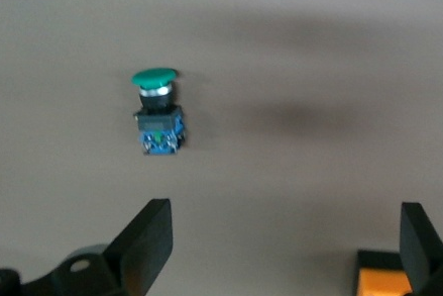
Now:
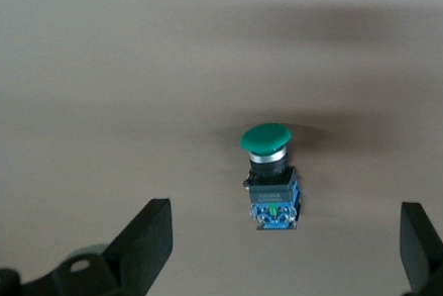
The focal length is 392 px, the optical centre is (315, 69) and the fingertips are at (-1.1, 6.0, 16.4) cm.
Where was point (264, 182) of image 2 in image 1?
[151, 113]
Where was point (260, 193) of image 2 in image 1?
[147, 122]
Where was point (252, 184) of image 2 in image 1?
[141, 115]
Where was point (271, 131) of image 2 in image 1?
[160, 71]
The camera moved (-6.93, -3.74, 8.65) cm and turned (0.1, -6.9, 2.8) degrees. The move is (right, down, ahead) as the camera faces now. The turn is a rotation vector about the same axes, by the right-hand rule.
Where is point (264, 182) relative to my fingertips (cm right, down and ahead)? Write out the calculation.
Match in image 1: (151, 113)
Lens distortion: small
Corrected for the turn = (151, 113) rotated by (-0.1, 6.9, -2.8) degrees = (206, 118)
Parallax in y = 118 - 182 = -64 px
Pixels from centre = 118 - 69 = 49 px
Depth = (focal length · move down - pixels from centre · move ahead) / parallax = (392 · (-3.74) - 49 · 8.65) / (-64) = (-1466.08 - 423.85) / (-64) = -1889.93 / (-64) = 29.5 cm
Right of the camera = (x - centre x) · depth / focal length = (264 - 315) · 29.5 / 392 = -3.8 cm
Down from the camera = (y - centre y) · depth / focal length = (182 - 69) · 29.5 / 392 = 8.5 cm
Offset = (right, down, depth) - fingertips = (-3.8, 8.5, 29.5) - (-1.1, 6.0, 16.4) = (-2.7, 2.5, 13.1) cm
Would the fingertips close on that exact spot? no
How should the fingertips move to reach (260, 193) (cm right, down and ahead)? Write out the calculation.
Match in image 1: (147, 122)
Lens distortion: small
Corrected for the turn = (147, 122) rotated by (-0.1, 6.9, -2.8) degrees = (203, 127)
Parallax in y = 127 - 193 = -66 px
Pixels from centre = 127 - 69 = 58 px
Depth = (focal length · move down - pixels from centre · move ahead) / parallax = (392 · (-3.74) - 58 · 8.65) / (-66) = (-1466.08 - 501.7) / (-66) = -1967.78 / (-66) = 29.8 cm
Right of the camera = (x - centre x) · depth / focal length = (260 - 315) · 29.8 / 392 = -4.2 cm
Down from the camera = (y - centre y) · depth / focal length = (193 - 69) · 29.8 / 392 = 9.4 cm
Offset = (right, down, depth) - fingertips = (-4.2, 9.4, 29.8) - (-1.1, 6.0, 16.4) = (-3.1, 3.4, 13.4) cm
Would the fingertips close on that exact spot? no
